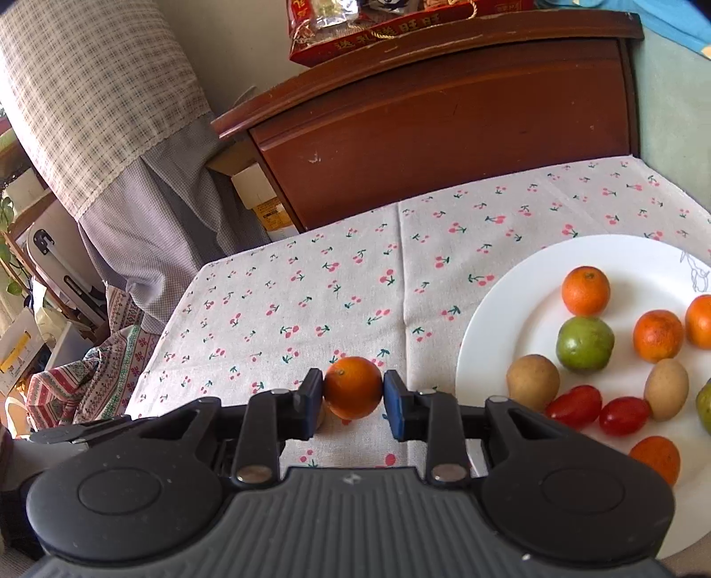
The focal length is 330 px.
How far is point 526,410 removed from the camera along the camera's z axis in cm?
7.7

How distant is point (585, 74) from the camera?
0.684ft

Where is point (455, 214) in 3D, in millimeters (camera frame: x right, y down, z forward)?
(95, -77, 285)

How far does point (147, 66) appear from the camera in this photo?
1.297ft

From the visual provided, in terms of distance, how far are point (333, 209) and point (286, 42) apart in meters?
0.51

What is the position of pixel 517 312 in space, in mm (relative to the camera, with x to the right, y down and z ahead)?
(99, 8, 180)

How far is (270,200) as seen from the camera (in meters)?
0.56

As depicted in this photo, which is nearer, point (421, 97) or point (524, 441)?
point (524, 441)

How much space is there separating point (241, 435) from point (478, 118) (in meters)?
0.33

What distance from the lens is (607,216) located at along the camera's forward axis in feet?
0.68

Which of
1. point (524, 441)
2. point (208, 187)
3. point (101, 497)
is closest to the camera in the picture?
point (101, 497)

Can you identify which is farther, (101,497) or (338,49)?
(338,49)

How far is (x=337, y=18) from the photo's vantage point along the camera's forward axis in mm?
367

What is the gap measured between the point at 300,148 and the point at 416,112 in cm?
13.5

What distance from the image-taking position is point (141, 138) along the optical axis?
431 mm

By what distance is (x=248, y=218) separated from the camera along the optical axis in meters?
0.59

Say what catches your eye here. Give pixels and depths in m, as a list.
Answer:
- orange (353,393): 0.131 m
- white plate (502,329): 0.176 m
- green fruit (584,342): 0.128 m

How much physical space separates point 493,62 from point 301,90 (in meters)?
0.19
